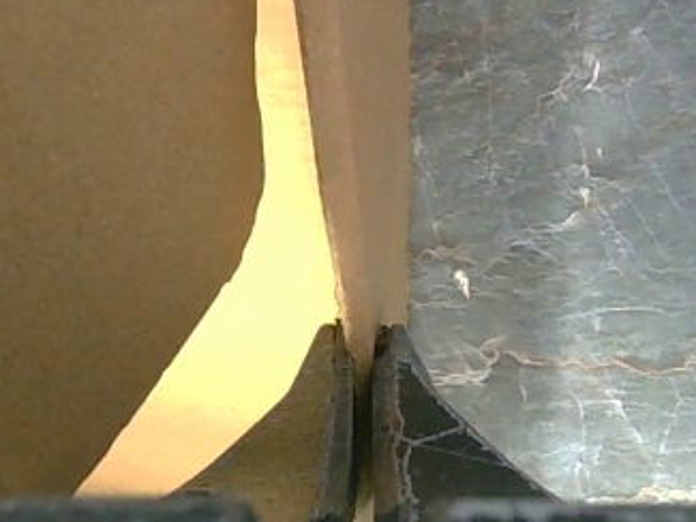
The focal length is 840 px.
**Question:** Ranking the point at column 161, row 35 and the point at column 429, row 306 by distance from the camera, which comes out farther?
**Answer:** point at column 429, row 306

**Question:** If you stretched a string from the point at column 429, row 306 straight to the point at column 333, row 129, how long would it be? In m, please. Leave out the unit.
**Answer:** 0.072

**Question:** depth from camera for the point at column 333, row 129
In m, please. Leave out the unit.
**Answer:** 0.125

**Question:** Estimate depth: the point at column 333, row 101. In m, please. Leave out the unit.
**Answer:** 0.123

